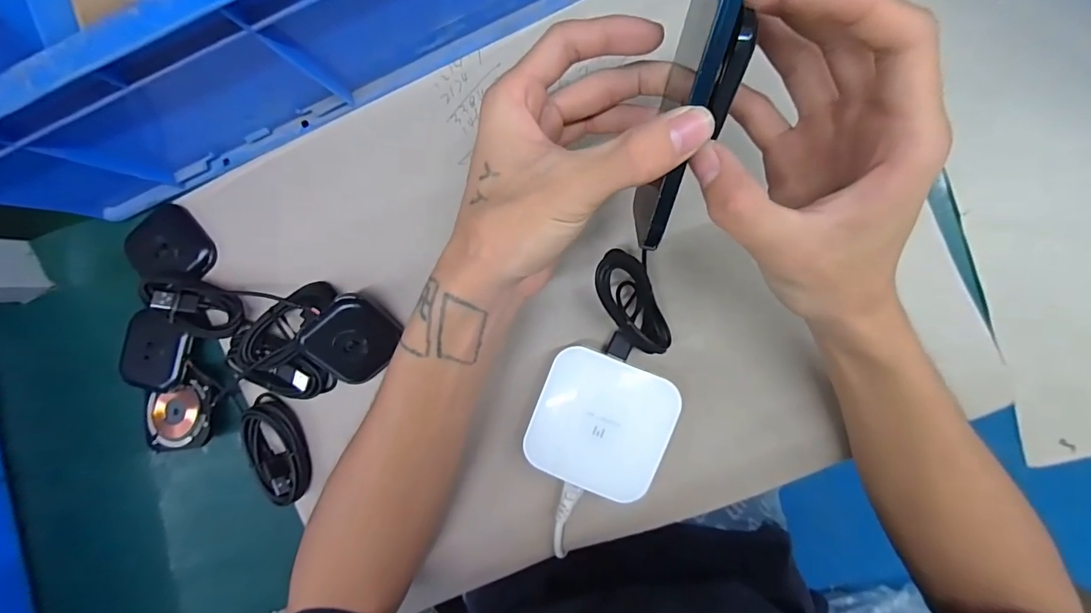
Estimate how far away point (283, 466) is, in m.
0.332
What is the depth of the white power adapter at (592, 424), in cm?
31.7
